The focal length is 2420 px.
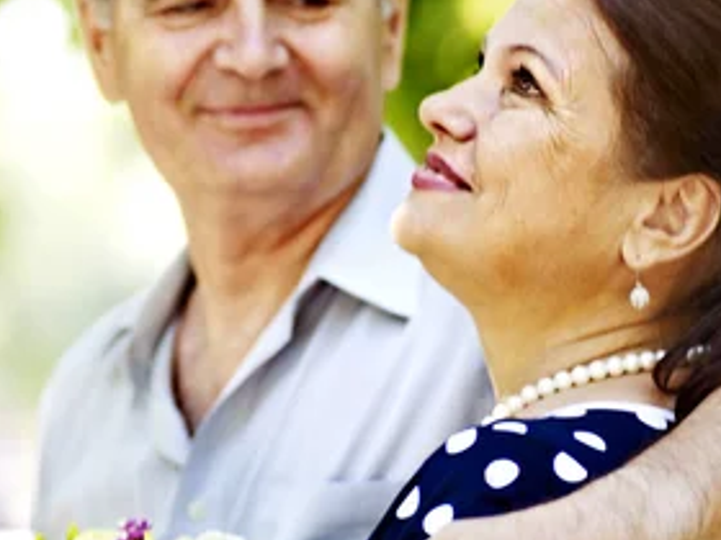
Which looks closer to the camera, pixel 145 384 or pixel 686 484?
pixel 686 484

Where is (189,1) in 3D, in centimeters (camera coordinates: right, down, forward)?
(-23, -36, 328)

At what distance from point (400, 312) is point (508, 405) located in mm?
694

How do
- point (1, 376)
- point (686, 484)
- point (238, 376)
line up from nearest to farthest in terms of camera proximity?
point (686, 484) → point (238, 376) → point (1, 376)

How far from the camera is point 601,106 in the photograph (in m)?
2.33

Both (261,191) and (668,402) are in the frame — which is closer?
(668,402)

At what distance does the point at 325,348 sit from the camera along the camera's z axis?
3.13 metres

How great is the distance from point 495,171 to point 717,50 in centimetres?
24

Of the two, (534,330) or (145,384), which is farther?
(145,384)

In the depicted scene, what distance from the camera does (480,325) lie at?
2455mm

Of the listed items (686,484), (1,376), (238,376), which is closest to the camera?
(686,484)

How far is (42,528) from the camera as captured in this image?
3.45 m

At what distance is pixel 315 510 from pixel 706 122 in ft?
2.82

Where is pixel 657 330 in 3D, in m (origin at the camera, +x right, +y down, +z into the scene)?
(0.29, 0.06, 2.38)

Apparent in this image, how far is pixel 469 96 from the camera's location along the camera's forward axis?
2.43 meters

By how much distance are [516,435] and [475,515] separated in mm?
92

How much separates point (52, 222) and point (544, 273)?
2418 inches

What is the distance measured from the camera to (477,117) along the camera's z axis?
2.41 metres

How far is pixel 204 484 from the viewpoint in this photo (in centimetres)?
312

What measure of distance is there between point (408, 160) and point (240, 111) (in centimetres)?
24

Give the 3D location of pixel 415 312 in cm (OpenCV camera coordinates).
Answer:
(7, 5, 306)

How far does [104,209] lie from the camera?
61085mm

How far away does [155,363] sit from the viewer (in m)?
3.41
